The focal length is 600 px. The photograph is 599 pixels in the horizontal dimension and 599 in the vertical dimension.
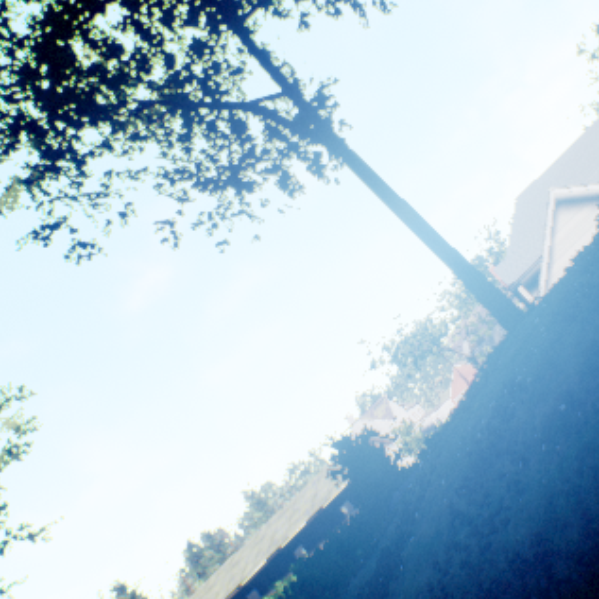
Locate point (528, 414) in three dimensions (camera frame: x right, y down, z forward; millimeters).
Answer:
(3066, 1539, 7792)

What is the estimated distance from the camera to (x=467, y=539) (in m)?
7.32

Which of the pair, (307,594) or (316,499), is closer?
(307,594)

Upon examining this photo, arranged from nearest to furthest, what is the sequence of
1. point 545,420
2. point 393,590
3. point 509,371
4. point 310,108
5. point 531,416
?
point 545,420 → point 531,416 → point 393,590 → point 509,371 → point 310,108

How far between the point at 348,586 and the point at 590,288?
374 inches

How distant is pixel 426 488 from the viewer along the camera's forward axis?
1113 centimetres

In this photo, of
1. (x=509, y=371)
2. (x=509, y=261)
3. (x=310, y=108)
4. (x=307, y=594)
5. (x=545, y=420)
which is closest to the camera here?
(x=545, y=420)

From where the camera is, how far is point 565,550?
16.9 feet

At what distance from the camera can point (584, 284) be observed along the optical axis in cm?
878

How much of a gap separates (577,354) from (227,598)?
48.4m

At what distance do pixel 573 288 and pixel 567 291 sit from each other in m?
0.20

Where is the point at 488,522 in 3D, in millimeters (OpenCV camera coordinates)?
(2227, 2586, 6973)

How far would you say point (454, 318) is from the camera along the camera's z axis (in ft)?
205

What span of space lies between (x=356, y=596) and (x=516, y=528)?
6214 mm

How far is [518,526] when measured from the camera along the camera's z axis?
627 centimetres

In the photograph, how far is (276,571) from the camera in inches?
1897

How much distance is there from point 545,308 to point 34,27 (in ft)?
52.6

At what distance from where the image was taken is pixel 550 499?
233 inches

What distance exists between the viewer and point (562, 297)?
383 inches

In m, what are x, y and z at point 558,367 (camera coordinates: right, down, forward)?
(3.46, 0.91, 7.67)

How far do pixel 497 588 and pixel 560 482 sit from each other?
1182mm

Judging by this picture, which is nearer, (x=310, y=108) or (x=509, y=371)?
(x=509, y=371)

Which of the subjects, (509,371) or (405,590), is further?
(509,371)
